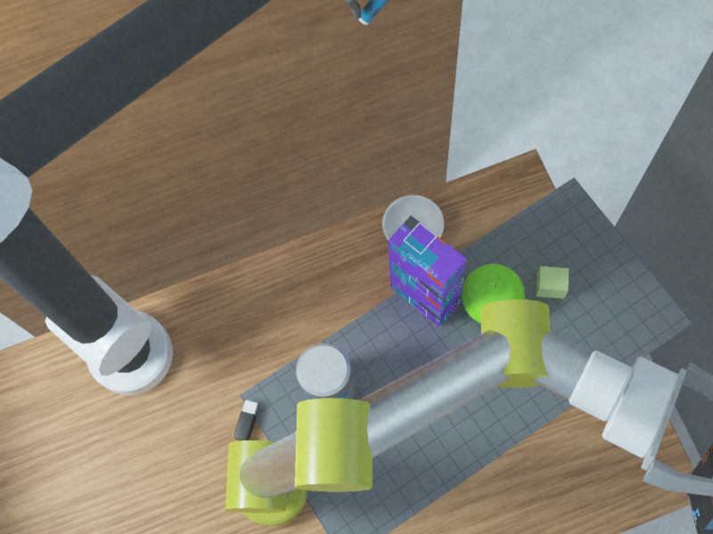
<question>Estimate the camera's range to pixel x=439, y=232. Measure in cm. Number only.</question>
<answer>136</answer>
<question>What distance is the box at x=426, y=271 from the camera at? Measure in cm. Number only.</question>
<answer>117</answer>
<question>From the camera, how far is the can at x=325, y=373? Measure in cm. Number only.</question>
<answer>120</answer>
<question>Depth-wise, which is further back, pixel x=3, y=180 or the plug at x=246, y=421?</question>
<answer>plug at x=246, y=421</answer>
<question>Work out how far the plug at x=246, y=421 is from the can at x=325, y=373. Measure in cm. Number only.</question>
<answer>16</answer>
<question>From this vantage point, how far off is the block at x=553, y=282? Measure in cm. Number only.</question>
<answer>131</answer>
